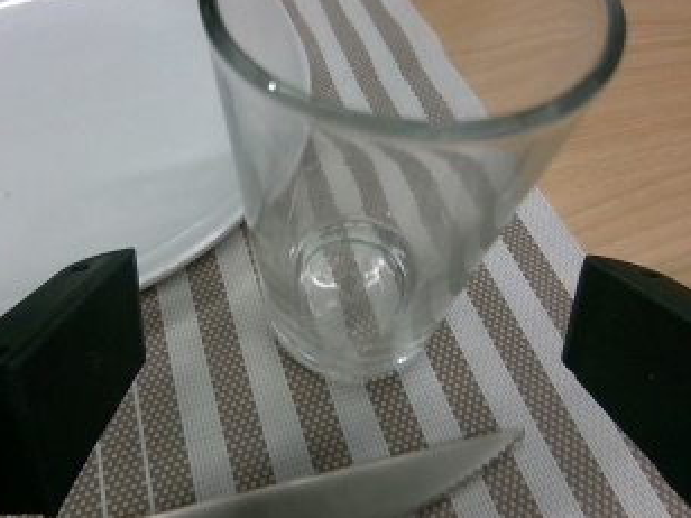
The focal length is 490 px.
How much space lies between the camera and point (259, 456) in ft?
0.461

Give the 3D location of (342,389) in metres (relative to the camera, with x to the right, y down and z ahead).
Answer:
(-0.001, 0.041, 0.153)

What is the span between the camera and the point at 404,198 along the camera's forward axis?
7.1 cm

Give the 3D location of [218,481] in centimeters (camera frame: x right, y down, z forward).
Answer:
(-3.6, 6.4, 13.6)

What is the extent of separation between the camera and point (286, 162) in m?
0.070

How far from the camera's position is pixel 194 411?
0.145 meters

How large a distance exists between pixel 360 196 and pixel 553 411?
4.65 inches

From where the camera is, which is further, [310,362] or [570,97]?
[310,362]

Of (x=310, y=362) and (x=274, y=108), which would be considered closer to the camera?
(x=274, y=108)

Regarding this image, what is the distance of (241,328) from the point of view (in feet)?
0.525

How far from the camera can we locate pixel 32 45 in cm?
21.6

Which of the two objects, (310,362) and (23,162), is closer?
(310,362)

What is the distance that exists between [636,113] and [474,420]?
0.165m

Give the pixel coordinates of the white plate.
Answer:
(3,160)

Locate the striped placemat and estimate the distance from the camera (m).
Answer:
(214, 404), 0.147 m

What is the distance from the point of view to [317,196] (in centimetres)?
7.4

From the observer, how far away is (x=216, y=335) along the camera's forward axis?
0.158 m

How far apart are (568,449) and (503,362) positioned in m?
0.031

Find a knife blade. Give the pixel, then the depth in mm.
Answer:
(362, 489), 134 mm
